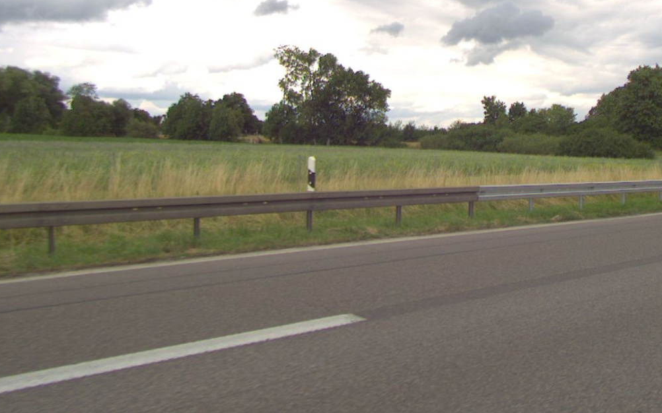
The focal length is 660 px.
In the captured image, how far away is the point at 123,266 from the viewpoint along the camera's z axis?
8.48m

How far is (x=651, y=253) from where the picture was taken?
9.38 m

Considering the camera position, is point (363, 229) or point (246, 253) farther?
point (363, 229)

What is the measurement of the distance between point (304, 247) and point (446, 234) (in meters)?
2.86

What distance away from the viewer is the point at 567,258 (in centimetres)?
886

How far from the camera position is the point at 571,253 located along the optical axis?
938 centimetres

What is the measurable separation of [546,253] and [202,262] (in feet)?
15.7

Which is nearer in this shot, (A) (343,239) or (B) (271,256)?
(B) (271,256)

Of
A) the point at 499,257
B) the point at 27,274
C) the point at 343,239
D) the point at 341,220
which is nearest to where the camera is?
the point at 27,274

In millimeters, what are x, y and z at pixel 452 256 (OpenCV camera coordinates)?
(1708, 678, 9118)

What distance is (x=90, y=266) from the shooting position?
8428 millimetres

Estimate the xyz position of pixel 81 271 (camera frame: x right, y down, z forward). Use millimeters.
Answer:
(-2918, 721, 8153)

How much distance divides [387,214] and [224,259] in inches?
254

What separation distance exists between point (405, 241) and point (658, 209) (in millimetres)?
9306

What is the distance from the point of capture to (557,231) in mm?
11917

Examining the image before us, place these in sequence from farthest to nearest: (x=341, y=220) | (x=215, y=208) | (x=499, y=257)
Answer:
1. (x=341, y=220)
2. (x=215, y=208)
3. (x=499, y=257)

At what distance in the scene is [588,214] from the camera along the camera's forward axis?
1464cm

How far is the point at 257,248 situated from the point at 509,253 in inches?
144

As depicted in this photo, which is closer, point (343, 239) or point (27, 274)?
point (27, 274)

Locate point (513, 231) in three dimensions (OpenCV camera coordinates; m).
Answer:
(3.38, 0.45, 11.97)

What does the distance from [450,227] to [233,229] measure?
3.90m

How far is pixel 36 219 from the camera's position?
8.57m

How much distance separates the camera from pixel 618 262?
856 cm
